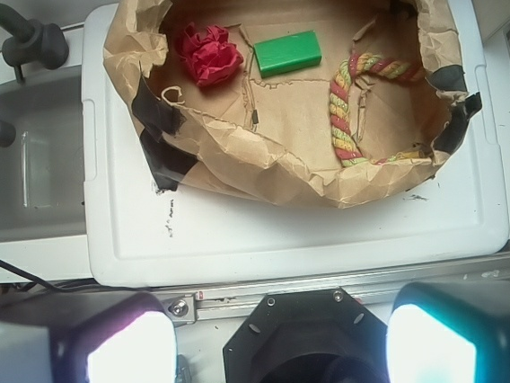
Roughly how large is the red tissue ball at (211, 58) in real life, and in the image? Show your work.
Real span ≈ 5.7 cm
Opposite edges: (191, 22), (224, 81)
Span in pixels = √((224 - 191)² + (81 - 22)²) = 68 px
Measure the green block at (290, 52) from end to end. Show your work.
Real span ≈ 6.2 cm
Opposite edges: (257, 61), (319, 46)
Span in pixels = √((319 - 257)² + (61 - 46)²) = 64 px
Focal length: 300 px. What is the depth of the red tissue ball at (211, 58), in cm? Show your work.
Depth = focal length × real span / span in pixels = 300 × 5.7 / 68 = 25.1 cm
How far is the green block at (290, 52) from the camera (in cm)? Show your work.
Depth = focal length × real span / span in pixels = 300 × 6.2 / 64 = 29.1 cm
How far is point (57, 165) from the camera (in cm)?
29.4
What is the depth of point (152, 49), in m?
0.192
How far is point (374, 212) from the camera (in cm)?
28.4
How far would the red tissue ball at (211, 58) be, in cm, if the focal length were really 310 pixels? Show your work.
Depth = focal length × real span / span in pixels = 310 × 5.7 / 68 = 26.0 cm
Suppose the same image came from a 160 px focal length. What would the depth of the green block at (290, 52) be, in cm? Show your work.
Depth = focal length × real span / span in pixels = 160 × 6.2 / 64 = 15.5 cm
